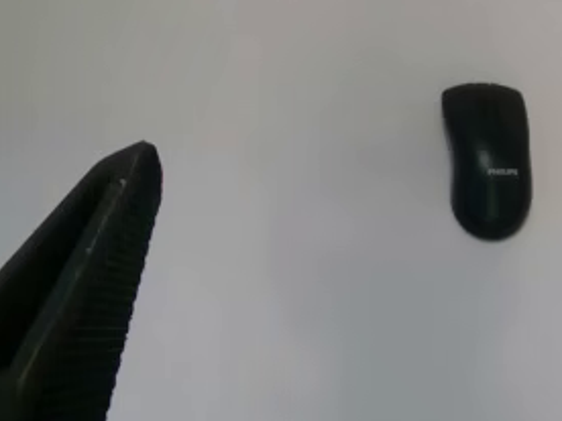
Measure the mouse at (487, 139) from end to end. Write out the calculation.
Actual span: about 10.7 cm
Opposite edges: (482, 84), (497, 238)
Apparent span = sqrt((497 - 482)^2 + (238 - 84)^2) = 155 px
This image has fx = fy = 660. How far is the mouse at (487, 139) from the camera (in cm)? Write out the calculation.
Distance = focal length * actual span / apparent span = 660 * 10.7 / 155 = 45.6 cm
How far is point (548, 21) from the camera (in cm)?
51.7
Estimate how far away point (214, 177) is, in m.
0.440
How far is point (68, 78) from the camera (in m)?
0.453
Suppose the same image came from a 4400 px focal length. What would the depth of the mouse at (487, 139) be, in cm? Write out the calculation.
Distance = focal length * actual span / apparent span = 4400 * 10.7 / 155 = 303.7 cm
